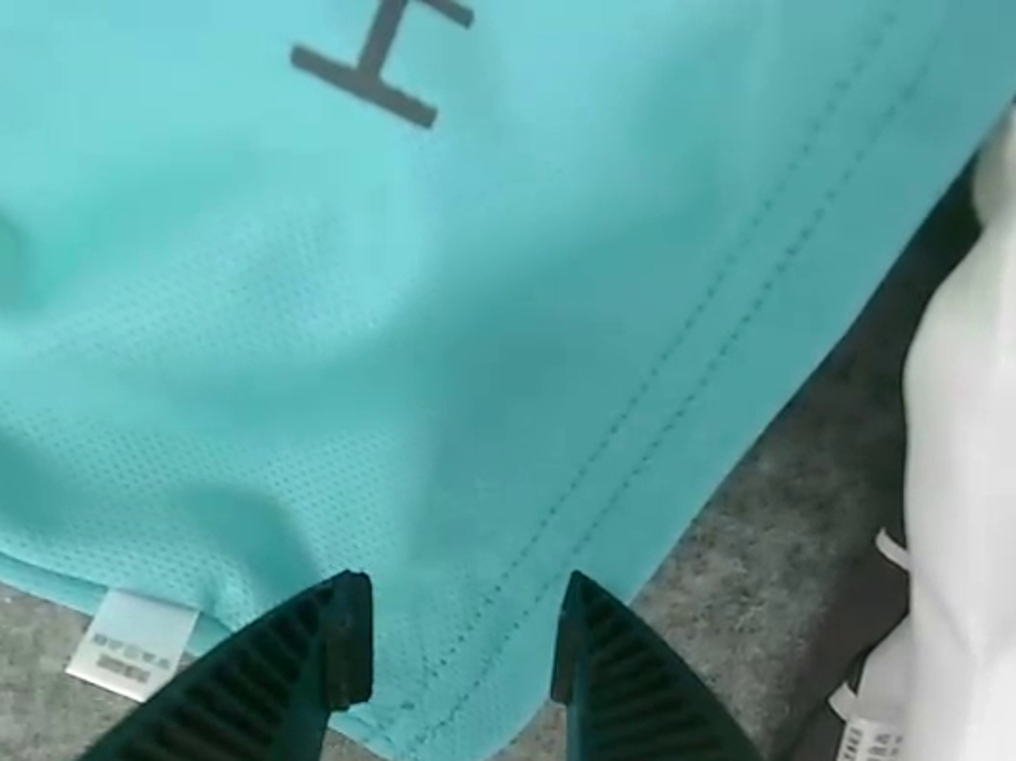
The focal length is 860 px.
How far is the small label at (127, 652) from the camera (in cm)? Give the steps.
True span ≈ 1.8 cm
Edge pixels: (112, 692), (150, 598)
Apparent span = √((150 − 112)² + (692 − 598)²) = 101 px
Depth = focal length × true span ÷ apparent span = 860 × 1.8 ÷ 101 = 15.3 cm
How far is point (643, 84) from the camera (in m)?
0.121
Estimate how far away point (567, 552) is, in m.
0.139
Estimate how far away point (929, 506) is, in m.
0.112
